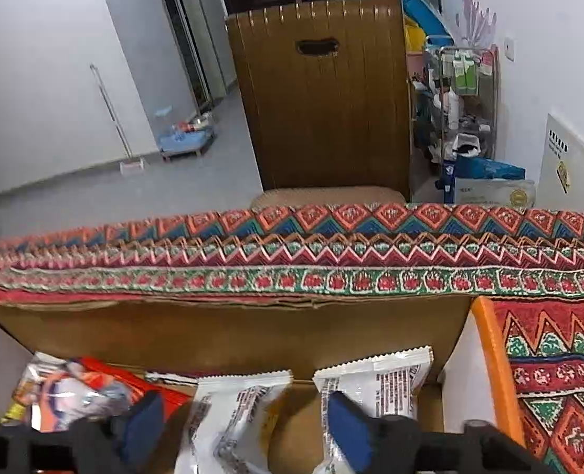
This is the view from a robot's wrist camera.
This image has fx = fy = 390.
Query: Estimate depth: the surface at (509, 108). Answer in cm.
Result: ~130.4 cm
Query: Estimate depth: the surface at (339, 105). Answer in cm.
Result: ~83.1 cm
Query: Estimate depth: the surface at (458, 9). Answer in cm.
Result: ~172.7 cm
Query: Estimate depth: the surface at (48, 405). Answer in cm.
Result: ~16.0 cm
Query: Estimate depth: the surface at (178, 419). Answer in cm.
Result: ~19.3 cm
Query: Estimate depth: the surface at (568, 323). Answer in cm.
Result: ~20.7 cm
